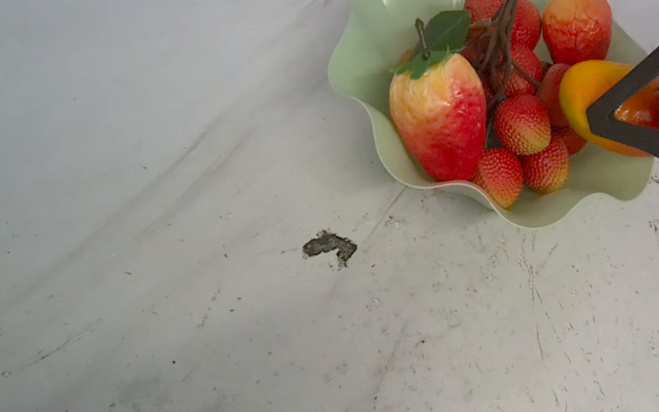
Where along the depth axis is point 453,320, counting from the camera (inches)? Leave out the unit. 12.1
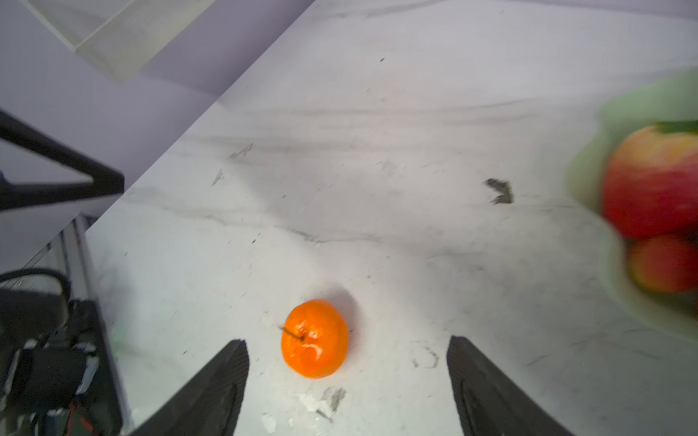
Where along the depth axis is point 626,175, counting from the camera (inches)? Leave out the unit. 6.4
